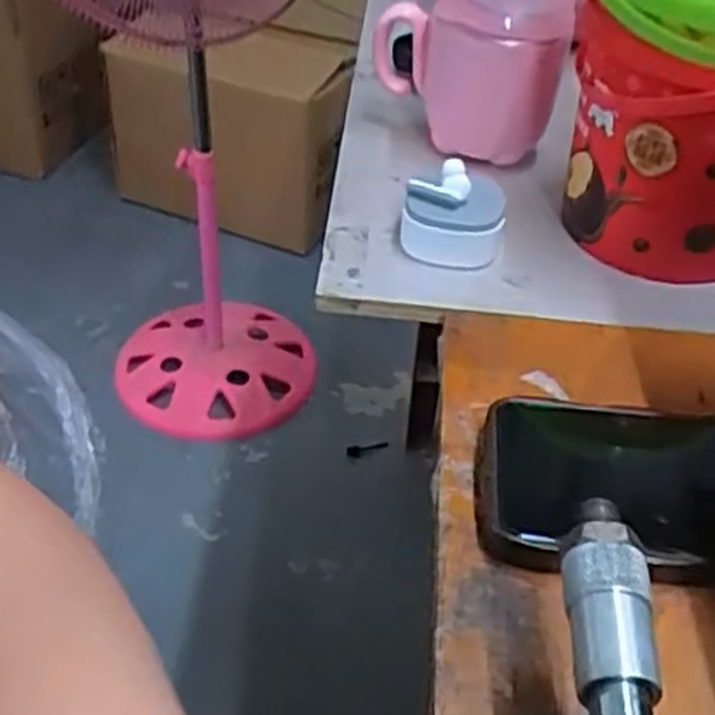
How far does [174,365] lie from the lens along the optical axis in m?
1.420

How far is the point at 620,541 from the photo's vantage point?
0.264 m

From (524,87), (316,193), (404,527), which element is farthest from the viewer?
(316,193)

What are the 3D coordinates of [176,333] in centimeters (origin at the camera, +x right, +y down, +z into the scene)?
(-28.3, -3.7, 146.1)

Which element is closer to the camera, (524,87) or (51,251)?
(524,87)

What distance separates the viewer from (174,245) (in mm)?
1703

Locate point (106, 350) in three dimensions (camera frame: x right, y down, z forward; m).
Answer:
(-0.401, -0.011, 1.494)

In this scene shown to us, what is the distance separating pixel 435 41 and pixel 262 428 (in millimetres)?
882

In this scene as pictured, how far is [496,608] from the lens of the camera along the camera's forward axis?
333 millimetres

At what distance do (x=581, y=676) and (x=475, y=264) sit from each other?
0.274 metres

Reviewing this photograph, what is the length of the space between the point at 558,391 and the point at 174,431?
3.274 ft

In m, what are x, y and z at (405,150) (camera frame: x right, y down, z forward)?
(0.030, -0.126, 0.572)

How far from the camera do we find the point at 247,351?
1451 mm

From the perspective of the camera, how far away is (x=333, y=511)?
4.284ft

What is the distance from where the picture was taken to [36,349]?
89.1 cm

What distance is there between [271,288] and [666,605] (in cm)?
146.0

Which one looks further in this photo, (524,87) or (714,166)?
(524,87)

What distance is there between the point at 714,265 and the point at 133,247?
139.9cm

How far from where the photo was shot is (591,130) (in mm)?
472

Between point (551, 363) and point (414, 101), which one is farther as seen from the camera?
point (414, 101)

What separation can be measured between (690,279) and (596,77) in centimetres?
11.7

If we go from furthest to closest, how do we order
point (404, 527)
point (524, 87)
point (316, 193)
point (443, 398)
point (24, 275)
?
point (24, 275), point (316, 193), point (404, 527), point (524, 87), point (443, 398)

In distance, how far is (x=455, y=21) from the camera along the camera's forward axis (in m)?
0.506
